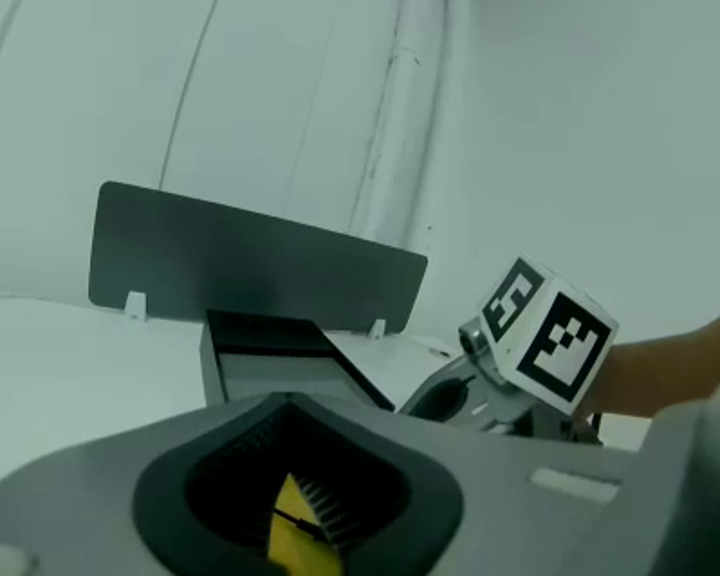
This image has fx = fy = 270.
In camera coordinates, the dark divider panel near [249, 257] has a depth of 50.3 centimetres.
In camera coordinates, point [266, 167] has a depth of 57.8 centimetres.
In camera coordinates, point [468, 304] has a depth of 93.0 centimetres.
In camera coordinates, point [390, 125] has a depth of 66.4 centimetres.
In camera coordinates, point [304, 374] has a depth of 36.7 centimetres.
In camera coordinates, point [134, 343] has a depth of 34.3 centimetres.
